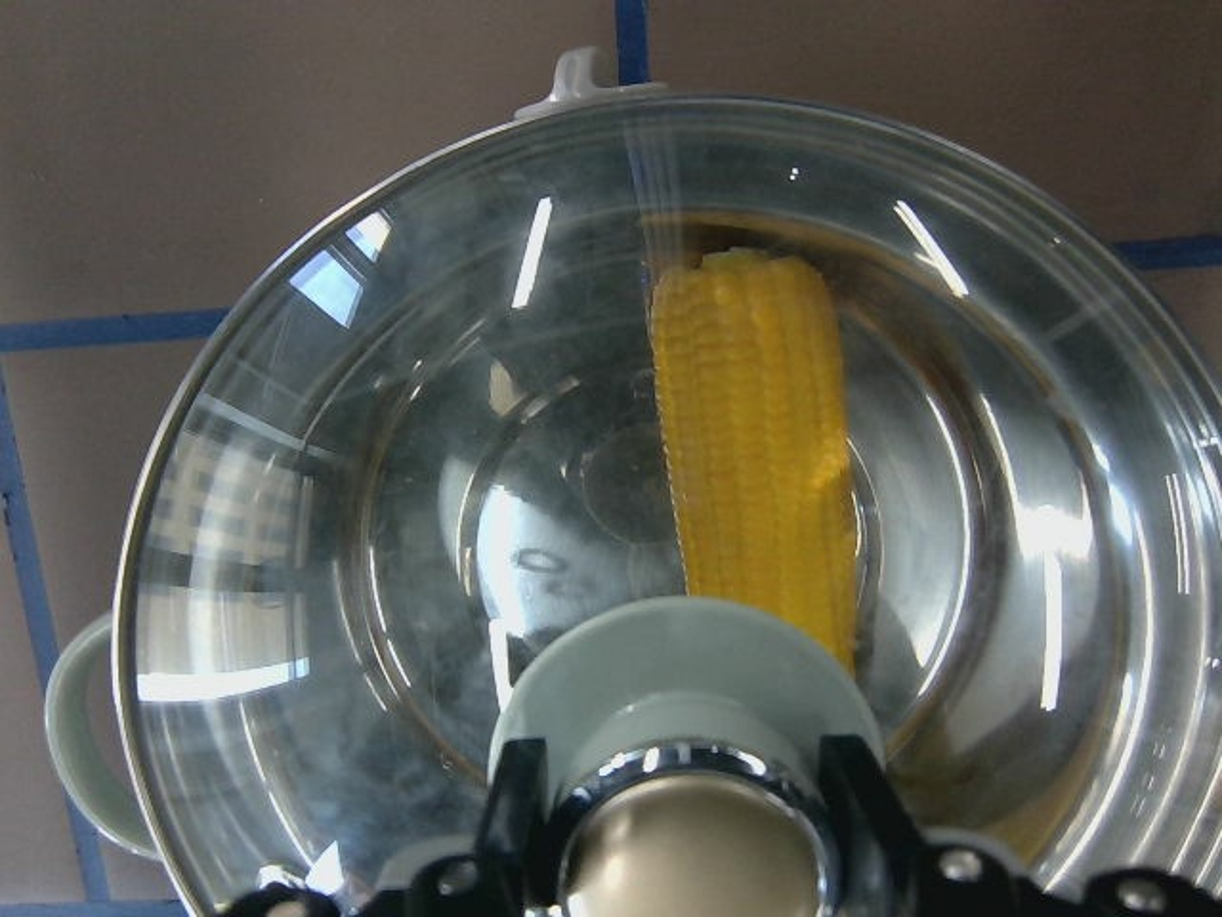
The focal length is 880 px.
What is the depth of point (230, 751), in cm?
21.9
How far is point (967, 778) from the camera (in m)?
0.25
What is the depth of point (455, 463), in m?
0.28
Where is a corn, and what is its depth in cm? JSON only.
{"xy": [749, 371], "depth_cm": 21.8}
